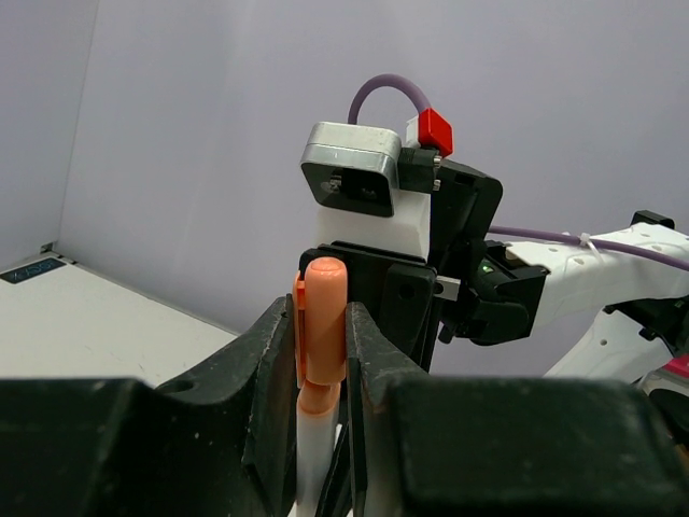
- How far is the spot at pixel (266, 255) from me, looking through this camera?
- 75.3cm.
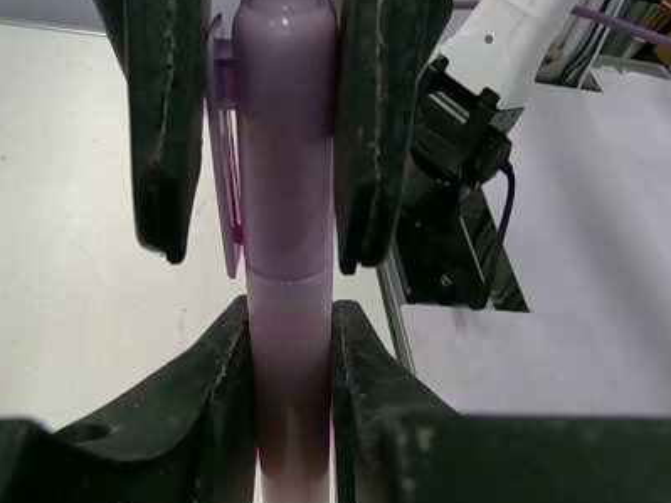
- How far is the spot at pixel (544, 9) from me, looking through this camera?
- 43.6cm.
